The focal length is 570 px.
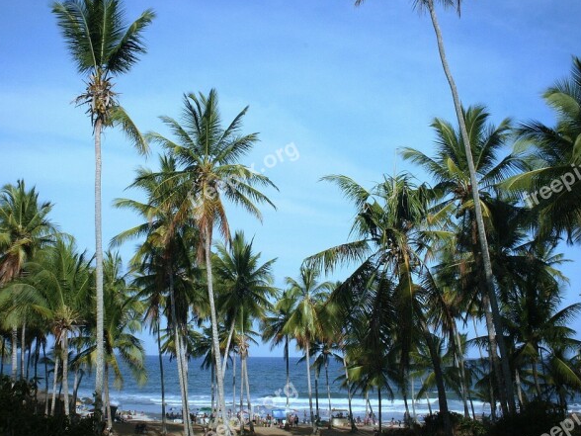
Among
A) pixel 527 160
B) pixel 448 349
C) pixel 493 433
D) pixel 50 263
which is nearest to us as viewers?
pixel 493 433

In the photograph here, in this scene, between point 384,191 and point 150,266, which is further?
point 150,266

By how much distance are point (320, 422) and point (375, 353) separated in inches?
1655

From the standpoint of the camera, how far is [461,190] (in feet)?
68.4

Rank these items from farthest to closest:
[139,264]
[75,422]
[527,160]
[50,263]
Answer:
[139,264] → [50,263] → [527,160] → [75,422]

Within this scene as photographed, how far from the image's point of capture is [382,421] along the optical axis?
66.1 meters

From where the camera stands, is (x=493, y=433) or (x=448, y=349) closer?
(x=493, y=433)

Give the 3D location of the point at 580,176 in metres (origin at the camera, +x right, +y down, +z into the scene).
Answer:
(7.46, -1.07, 14.96)

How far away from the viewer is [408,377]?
4395cm

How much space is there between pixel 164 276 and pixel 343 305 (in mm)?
12388

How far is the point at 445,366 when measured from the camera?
49.6m

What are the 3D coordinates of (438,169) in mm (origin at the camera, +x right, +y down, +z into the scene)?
(5476, -1803, 21350)

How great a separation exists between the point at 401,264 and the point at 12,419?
1172 centimetres

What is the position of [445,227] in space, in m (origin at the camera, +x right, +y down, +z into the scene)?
(5.91, 0.37, 22.07)

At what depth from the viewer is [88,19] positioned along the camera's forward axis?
17.7m

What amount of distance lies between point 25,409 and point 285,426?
41399mm

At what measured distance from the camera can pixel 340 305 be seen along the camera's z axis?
18262 millimetres

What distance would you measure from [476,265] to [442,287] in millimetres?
7343

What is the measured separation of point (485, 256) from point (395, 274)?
262 centimetres

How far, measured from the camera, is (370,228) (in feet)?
58.4

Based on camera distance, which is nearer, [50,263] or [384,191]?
[384,191]

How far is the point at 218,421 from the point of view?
3422 cm

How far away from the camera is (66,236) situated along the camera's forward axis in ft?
88.7
